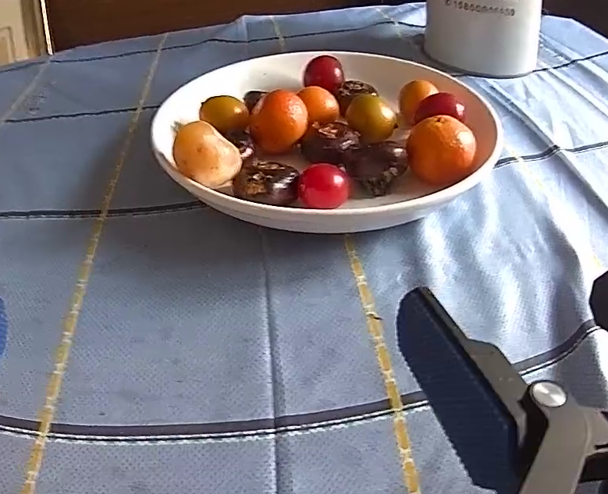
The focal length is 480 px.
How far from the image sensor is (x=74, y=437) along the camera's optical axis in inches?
7.40

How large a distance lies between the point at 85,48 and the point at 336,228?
52.4 cm

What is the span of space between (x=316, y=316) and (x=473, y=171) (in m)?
0.138

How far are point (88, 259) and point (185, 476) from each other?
0.509ft

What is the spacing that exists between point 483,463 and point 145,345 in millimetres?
189

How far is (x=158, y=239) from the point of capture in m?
0.290

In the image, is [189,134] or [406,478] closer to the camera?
[406,478]

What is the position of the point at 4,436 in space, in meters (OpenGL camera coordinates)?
(-0.132, -0.097, -0.182)

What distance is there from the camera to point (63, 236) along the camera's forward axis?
29.1 centimetres

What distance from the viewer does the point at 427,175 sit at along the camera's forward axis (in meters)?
0.301

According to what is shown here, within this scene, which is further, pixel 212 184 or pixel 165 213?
pixel 165 213

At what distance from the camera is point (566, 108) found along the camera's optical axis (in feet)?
1.371

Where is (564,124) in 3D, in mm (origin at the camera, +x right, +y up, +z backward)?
(250, 99, -394)

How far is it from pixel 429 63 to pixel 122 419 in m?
0.469

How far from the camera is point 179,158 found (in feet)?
0.900

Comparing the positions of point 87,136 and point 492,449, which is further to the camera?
point 87,136

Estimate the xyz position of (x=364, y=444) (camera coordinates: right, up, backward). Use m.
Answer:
(0.029, -0.085, -0.194)

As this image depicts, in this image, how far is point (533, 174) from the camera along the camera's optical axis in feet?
1.101

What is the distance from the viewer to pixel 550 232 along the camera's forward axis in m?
0.287

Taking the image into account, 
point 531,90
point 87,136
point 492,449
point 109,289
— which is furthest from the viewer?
point 531,90

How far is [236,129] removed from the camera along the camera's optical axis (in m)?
0.336

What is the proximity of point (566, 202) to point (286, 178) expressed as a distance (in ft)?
0.669

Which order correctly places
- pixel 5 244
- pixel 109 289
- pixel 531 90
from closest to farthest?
pixel 109 289 → pixel 5 244 → pixel 531 90
